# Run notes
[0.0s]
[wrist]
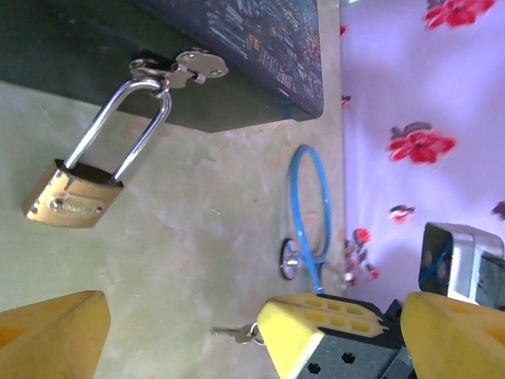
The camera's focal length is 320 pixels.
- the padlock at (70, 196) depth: 12.6 cm.
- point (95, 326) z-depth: 8.8 cm.
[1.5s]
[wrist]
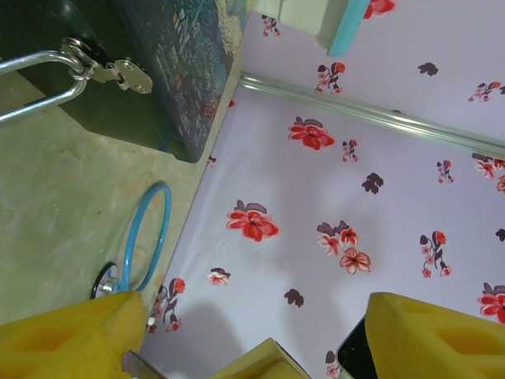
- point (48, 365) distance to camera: 5.7 cm.
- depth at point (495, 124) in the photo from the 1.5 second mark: 77.4 cm.
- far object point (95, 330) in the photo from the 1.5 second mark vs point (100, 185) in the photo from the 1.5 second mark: Point (100, 185) in the photo from the 1.5 second mark.
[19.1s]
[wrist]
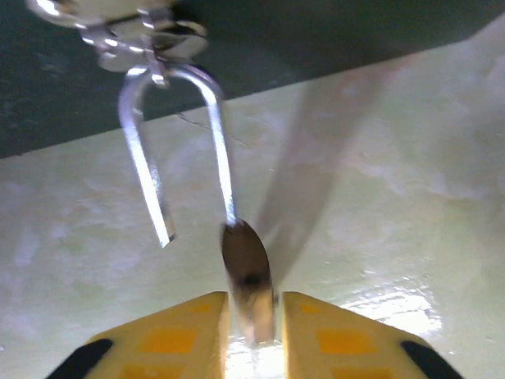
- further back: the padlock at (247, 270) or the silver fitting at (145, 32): The padlock.
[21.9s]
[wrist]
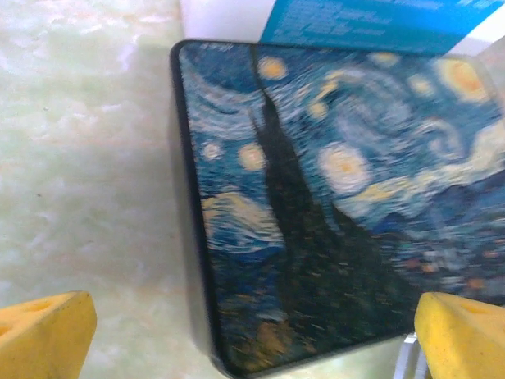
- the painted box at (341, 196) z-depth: 17.5 cm.
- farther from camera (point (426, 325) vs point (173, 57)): Point (173, 57).
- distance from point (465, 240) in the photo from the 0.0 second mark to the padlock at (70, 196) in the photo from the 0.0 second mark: 17.6 cm.
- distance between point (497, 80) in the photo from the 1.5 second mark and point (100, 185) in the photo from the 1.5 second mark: 78.3 cm.
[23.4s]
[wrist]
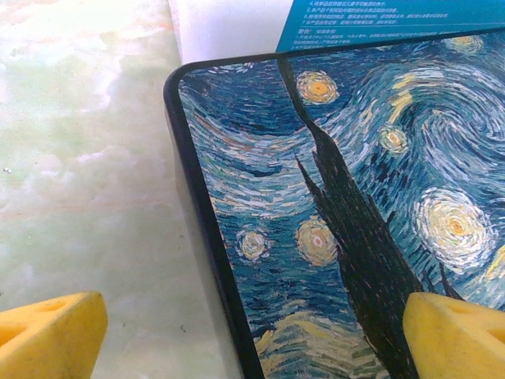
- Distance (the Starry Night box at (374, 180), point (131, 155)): 14.2 cm.
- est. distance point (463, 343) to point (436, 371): 1.6 cm.
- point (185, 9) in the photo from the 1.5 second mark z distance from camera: 13.9 cm.
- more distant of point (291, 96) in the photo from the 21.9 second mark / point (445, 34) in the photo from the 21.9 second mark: Point (445, 34) in the photo from the 21.9 second mark.
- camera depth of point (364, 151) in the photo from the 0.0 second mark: 67.3 cm.
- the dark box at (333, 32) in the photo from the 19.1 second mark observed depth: 9.1 cm.
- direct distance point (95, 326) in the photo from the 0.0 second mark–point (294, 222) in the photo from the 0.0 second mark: 28.6 cm.
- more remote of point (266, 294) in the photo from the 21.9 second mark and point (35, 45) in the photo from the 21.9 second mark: Point (35, 45) in the photo from the 21.9 second mark.
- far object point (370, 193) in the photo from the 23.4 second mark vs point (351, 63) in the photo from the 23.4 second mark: Point (351, 63) in the photo from the 23.4 second mark.
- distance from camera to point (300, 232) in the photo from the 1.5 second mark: 73.1 cm.
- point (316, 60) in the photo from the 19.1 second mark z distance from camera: 10.9 cm.
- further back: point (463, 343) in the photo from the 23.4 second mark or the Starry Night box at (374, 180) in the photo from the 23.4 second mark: The Starry Night box at (374, 180) in the photo from the 23.4 second mark.
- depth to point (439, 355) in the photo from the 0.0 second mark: 7.7 cm.
